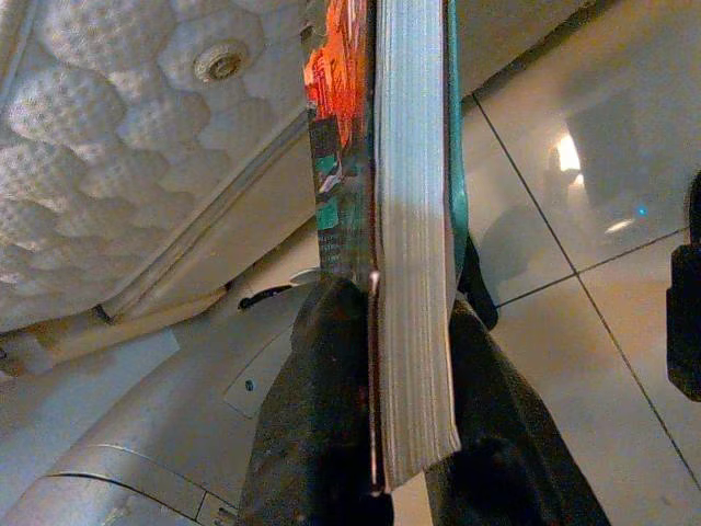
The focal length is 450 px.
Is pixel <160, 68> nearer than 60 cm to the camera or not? Yes.
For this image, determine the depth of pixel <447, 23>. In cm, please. 8.1
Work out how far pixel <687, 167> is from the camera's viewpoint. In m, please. 0.486
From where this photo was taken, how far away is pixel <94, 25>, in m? 0.222
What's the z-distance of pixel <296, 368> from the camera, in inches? 2.7
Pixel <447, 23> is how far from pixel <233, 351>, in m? 0.204
